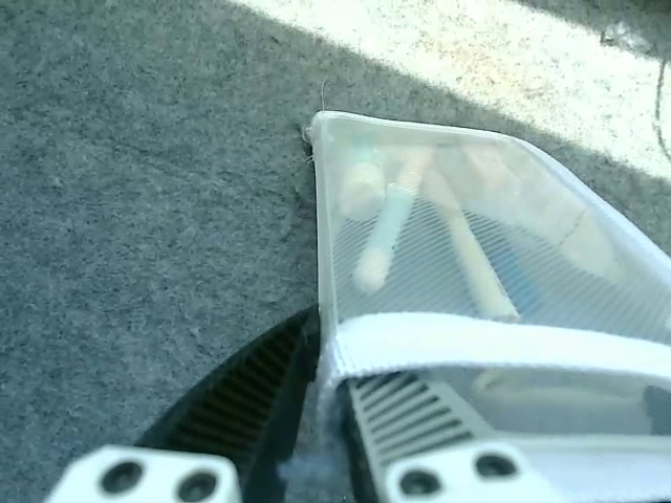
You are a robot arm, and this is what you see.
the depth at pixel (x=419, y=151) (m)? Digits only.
0.278
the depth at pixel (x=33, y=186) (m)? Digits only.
0.274
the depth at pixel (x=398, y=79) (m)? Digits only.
0.291
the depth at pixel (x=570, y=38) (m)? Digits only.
0.298
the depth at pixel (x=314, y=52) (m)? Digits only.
0.289
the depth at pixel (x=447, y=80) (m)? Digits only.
0.292
